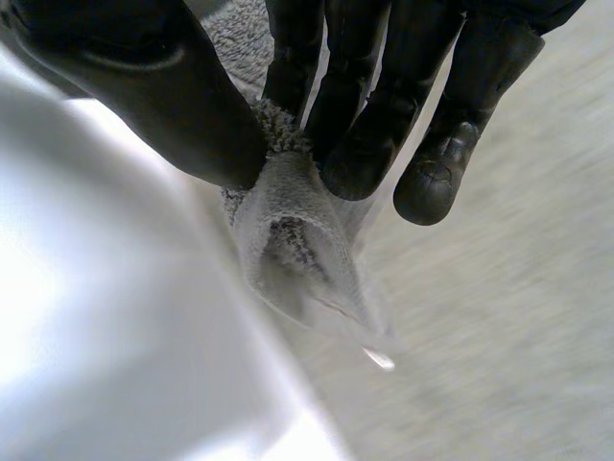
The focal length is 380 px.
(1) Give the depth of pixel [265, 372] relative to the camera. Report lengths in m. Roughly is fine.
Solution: 0.54m
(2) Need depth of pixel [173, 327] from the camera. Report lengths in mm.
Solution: 439mm
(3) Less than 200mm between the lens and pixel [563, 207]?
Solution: no
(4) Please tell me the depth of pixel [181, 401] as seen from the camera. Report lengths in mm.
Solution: 378mm
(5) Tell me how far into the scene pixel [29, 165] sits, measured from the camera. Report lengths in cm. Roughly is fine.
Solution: 42cm
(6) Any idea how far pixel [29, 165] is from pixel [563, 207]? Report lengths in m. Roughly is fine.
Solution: 0.66m
